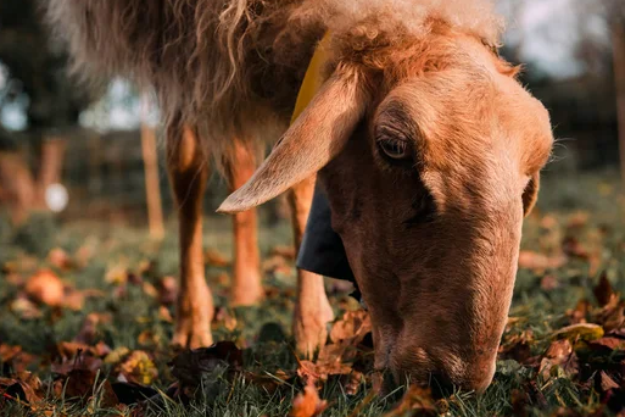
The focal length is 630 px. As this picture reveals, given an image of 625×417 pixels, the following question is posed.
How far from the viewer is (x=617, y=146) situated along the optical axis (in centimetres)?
1562

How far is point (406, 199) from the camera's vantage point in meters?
1.77

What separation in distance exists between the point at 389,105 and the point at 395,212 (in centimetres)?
30

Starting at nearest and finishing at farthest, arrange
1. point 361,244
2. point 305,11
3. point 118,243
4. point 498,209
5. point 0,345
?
point 498,209
point 361,244
point 305,11
point 0,345
point 118,243

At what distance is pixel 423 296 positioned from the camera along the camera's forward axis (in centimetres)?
171

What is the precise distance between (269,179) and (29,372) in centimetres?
116

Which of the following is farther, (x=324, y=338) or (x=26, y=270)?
(x=26, y=270)

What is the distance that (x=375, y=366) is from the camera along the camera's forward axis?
1.84 m

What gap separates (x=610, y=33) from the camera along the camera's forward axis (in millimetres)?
14718

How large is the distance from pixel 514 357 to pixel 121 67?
86.0 inches

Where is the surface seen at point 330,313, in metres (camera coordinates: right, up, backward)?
(0.08, -0.47, -2.80)

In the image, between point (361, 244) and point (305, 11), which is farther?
point (305, 11)

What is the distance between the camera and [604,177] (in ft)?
47.8

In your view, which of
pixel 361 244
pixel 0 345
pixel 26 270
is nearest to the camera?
pixel 361 244

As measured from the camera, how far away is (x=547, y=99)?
52.1ft

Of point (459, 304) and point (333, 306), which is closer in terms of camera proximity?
point (459, 304)

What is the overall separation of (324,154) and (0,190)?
42.0ft

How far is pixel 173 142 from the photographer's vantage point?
124 inches

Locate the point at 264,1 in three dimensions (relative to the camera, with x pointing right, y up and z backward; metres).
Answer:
(-0.18, 0.78, -2.37)

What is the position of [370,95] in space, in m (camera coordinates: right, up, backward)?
(0.18, 0.35, -1.93)

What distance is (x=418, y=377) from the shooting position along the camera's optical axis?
1.68 metres

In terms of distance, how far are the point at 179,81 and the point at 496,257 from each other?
1.65 metres

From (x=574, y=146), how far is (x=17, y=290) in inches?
611
